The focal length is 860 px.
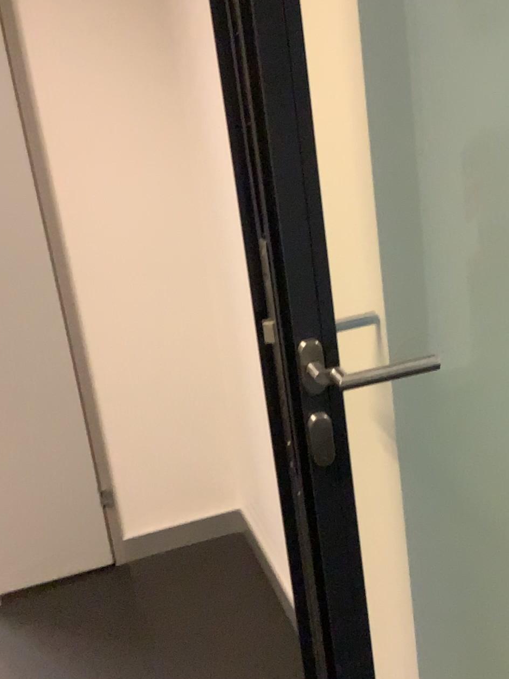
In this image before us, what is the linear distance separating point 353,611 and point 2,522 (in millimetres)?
1679

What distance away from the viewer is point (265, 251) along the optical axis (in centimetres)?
105

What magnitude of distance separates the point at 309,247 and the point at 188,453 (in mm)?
1811

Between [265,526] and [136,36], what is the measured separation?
4.90ft

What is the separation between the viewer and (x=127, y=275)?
2.55 m

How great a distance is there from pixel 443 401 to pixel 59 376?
5.04ft

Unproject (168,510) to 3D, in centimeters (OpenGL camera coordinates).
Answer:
(-28, -55, -281)

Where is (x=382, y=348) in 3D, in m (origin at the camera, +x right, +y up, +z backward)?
(0.19, -0.01, -1.31)

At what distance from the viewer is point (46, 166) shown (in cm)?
240

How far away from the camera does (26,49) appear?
2.30 meters

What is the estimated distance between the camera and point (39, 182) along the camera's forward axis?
2.40 m

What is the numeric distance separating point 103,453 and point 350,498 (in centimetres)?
163

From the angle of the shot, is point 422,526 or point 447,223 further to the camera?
point 422,526

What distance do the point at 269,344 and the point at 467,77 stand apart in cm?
46

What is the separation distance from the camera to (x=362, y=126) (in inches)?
45.5

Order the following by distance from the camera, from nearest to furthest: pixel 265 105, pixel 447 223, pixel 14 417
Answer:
pixel 265 105, pixel 447 223, pixel 14 417

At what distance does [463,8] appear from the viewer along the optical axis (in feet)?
3.73

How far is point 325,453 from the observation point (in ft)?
3.64

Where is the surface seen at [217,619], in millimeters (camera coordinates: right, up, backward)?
(-103, -775, -2415)

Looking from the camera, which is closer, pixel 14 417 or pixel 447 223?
pixel 447 223

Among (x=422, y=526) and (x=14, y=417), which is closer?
(x=422, y=526)

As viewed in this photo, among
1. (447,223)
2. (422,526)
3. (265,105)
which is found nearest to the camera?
(265,105)

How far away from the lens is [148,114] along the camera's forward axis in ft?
7.91
